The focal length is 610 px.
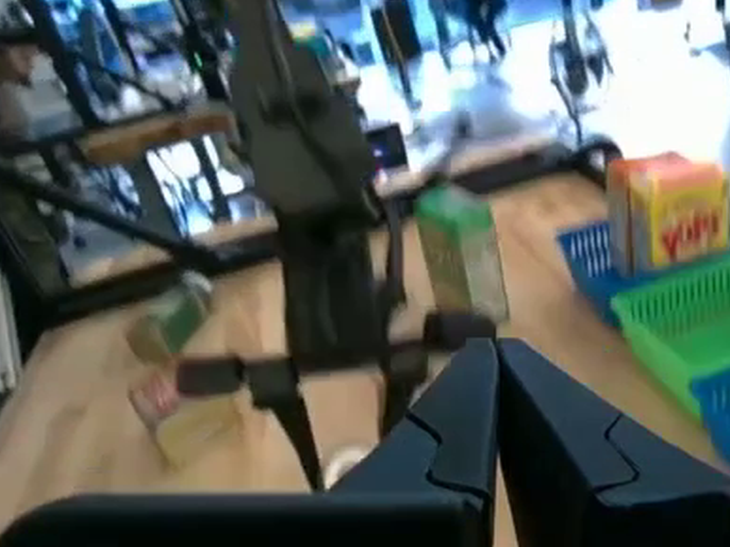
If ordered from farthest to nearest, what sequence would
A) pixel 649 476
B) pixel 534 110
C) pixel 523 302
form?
pixel 534 110, pixel 523 302, pixel 649 476

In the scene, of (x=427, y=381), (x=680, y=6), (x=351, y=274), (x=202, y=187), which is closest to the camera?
(x=351, y=274)

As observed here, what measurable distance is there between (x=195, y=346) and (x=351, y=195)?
0.44m

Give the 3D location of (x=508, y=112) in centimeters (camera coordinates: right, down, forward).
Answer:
(83.7, -94.0, 349.4)

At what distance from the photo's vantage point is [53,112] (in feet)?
6.17

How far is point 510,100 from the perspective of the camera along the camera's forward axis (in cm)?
365.3

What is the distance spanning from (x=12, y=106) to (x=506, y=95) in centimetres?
272.4

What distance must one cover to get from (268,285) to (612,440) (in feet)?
2.37

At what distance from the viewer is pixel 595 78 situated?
3.24 meters

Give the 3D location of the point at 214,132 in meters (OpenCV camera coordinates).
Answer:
(-0.404, -0.384, 1.739)

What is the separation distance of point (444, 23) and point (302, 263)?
419.5 centimetres

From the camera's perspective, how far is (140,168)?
5.878ft

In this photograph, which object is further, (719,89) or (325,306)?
(719,89)

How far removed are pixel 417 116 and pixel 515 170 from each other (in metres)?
3.08

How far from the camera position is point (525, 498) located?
3.19 inches

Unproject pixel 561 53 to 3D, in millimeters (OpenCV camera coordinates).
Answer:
(1101, -1236, 3321)

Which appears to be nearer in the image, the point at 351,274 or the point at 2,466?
the point at 351,274

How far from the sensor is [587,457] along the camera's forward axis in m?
0.06

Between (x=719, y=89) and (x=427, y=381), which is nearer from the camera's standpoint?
(x=427, y=381)

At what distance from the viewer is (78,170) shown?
1884mm

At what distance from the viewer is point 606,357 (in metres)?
0.50

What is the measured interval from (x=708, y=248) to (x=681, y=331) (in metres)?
0.07

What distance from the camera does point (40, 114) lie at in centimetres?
186.5
